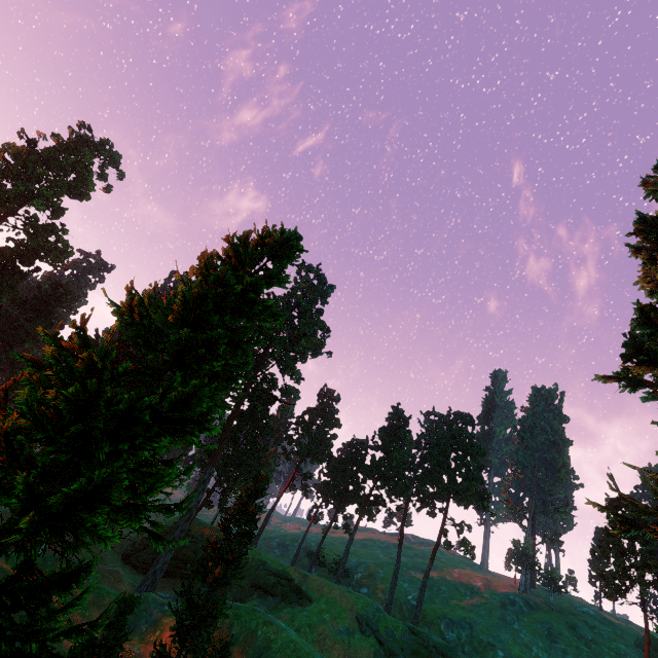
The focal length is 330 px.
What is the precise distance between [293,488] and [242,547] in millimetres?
32942

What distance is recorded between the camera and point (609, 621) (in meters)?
60.8

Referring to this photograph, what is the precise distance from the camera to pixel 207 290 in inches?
472

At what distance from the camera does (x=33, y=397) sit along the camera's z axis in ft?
29.9

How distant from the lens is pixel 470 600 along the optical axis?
5994cm

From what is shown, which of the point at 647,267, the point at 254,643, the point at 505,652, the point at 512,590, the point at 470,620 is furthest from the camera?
the point at 512,590

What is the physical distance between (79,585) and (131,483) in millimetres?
3886

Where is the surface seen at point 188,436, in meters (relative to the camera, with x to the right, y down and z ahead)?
(-4.32, 3.31, 10.12)

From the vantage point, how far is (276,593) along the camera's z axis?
1629 inches

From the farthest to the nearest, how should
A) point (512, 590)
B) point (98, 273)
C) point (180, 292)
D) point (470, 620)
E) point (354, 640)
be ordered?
point (98, 273) → point (512, 590) → point (470, 620) → point (354, 640) → point (180, 292)

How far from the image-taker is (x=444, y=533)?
5734 centimetres

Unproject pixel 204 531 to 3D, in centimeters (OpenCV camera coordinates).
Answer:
(-1952, 3157, 5141)

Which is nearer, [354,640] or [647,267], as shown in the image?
[647,267]

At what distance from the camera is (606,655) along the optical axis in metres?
50.3

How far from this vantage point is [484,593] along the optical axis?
62.0m

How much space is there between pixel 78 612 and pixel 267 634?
16.1 metres

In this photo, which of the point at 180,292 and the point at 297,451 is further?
the point at 297,451

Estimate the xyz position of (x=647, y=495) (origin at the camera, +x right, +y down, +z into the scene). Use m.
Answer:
(75.20, 39.24, 77.75)

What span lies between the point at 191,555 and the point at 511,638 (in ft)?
165

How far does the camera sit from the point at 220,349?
447 inches

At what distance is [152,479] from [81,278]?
266ft

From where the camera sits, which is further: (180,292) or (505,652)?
(505,652)

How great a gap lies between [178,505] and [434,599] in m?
68.1
